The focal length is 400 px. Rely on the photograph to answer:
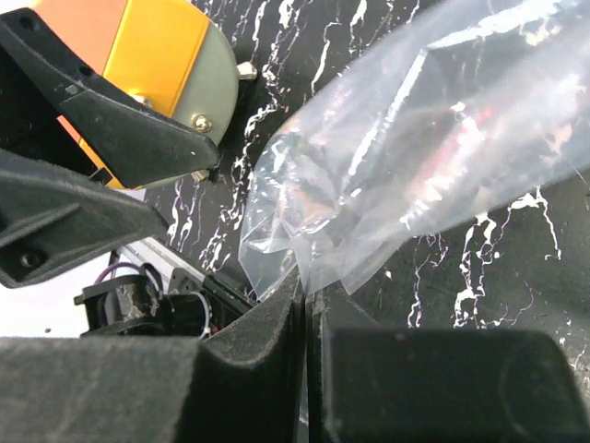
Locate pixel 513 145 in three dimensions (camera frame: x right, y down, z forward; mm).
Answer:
(168, -58, 292)

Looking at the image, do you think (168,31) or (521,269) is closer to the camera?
(521,269)

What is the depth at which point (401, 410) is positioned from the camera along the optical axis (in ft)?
0.098

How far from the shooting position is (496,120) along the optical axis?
0.984 ft

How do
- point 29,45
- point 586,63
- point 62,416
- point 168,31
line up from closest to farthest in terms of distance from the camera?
point 62,416, point 29,45, point 586,63, point 168,31

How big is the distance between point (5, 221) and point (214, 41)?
1.126 ft

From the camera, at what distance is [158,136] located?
217mm

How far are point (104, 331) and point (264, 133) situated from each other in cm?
28.6

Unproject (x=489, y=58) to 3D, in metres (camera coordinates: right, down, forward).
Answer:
(0.157, -0.132, 0.310)

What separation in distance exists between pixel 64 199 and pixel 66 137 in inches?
3.06

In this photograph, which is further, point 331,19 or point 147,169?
point 331,19

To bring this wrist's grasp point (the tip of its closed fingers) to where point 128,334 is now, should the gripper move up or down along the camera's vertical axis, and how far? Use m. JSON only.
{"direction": "down", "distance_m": 0.100}

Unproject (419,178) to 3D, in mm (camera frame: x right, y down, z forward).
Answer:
(108, -37, 337)

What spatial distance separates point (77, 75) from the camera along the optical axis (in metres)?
0.212

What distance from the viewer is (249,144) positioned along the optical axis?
20.79 inches

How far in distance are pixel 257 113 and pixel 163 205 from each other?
9.82 inches

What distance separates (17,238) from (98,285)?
296mm

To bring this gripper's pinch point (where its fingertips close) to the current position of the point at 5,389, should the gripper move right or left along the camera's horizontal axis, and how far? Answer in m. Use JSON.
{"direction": "left", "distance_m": 0.028}

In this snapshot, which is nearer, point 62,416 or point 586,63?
point 62,416

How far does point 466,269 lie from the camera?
308mm

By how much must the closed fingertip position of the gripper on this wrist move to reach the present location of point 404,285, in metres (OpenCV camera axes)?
(0.092, 0.038, 0.198)

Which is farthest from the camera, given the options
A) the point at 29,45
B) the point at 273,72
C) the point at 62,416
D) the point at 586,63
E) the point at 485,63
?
the point at 273,72

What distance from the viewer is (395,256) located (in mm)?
359

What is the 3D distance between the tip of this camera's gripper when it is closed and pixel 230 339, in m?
0.072

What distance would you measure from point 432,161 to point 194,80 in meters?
0.290

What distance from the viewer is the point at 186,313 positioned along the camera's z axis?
0.503 metres

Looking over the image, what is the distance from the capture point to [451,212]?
12.63 inches
